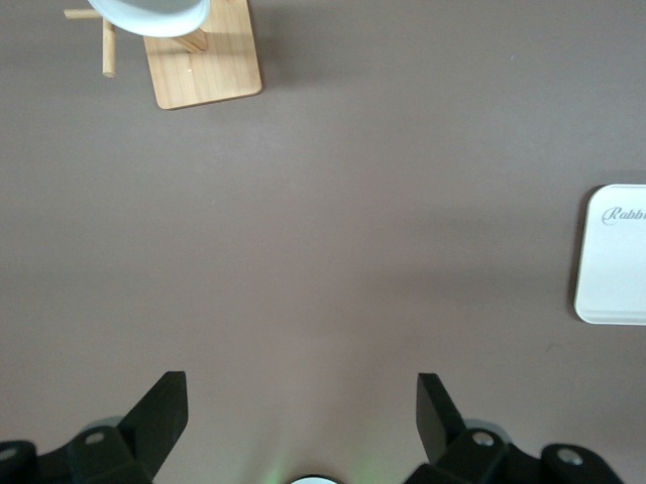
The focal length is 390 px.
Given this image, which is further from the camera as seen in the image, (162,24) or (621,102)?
(621,102)

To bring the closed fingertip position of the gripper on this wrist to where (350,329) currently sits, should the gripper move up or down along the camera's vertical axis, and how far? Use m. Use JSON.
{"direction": "down", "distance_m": 0.076}

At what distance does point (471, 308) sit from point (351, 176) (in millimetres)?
289

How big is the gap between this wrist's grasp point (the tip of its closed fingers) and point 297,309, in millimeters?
491

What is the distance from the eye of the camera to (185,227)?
2.081ft

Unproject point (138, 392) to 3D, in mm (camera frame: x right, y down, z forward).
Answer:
(-336, 262, 695)

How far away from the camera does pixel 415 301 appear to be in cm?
64.0

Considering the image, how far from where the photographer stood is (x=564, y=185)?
0.594 m

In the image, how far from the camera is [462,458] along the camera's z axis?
96mm

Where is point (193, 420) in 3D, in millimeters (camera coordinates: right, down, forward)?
(-240, 315, 701)

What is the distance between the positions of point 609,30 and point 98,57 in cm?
75.1

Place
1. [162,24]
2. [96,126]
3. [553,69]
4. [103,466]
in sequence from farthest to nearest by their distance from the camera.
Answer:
[96,126] → [553,69] → [162,24] → [103,466]

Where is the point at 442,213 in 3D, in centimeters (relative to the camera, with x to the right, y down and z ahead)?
(18.2, -5.2, 61.1)

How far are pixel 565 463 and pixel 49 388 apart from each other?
0.852 m

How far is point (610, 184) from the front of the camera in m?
0.591

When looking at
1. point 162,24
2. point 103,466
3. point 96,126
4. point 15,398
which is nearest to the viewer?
point 103,466

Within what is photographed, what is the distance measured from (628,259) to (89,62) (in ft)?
2.915

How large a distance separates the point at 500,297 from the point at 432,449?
56.4 centimetres

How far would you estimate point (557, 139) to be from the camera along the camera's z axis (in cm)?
58.3

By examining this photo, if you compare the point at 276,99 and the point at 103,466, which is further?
the point at 276,99

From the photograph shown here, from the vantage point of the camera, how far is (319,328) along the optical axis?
2.153 ft

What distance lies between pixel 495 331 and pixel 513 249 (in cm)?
13.9

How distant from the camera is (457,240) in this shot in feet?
2.027

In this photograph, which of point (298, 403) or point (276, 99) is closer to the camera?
point (276, 99)

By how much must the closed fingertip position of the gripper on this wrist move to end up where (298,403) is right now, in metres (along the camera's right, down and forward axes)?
(-0.039, 0.214, 0.520)

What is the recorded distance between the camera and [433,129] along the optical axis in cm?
58.8

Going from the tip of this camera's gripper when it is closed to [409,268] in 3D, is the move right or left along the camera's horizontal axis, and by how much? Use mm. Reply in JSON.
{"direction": "right", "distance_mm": 144}
